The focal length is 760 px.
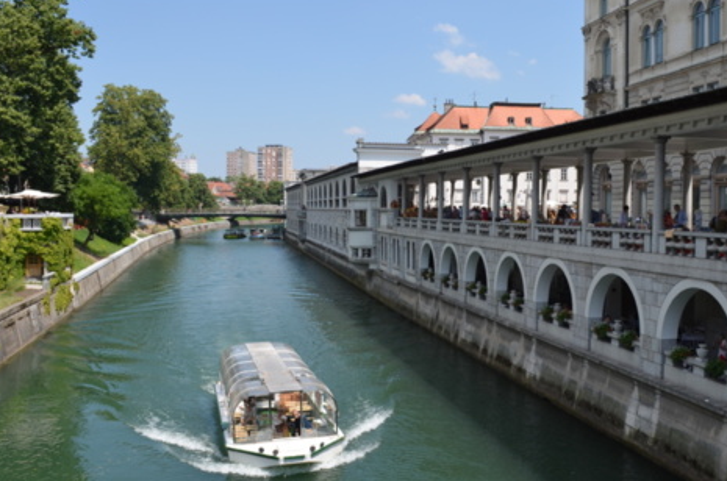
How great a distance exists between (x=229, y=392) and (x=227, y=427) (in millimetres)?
1143

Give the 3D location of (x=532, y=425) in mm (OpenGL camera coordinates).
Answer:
(4935, -5409, -21937)

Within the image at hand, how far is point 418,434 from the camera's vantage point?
857 inches

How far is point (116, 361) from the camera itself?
31.4 meters

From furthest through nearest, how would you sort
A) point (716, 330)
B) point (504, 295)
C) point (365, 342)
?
point (365, 342) → point (504, 295) → point (716, 330)

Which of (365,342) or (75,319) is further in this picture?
(75,319)

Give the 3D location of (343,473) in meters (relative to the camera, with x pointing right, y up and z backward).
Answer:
(-0.50, -5.84, -19.04)

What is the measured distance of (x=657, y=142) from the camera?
64.8ft

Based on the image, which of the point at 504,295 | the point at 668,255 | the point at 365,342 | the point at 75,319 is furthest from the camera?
the point at 75,319

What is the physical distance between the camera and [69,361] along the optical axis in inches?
1239

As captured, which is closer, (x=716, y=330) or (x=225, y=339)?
(x=716, y=330)

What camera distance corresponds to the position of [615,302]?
26.3 metres

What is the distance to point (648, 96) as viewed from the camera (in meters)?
40.6

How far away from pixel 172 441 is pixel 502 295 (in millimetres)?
13479

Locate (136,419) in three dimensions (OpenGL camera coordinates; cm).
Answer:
(-698, -553, -2388)

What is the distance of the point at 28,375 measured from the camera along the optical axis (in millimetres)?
29282

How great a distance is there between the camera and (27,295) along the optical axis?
36.3m

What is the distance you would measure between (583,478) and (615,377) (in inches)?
133

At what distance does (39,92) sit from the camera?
4598 centimetres

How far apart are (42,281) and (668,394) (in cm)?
3241

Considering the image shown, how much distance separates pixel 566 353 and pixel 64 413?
15984 mm

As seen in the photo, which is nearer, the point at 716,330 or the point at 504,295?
the point at 716,330

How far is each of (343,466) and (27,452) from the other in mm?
8735
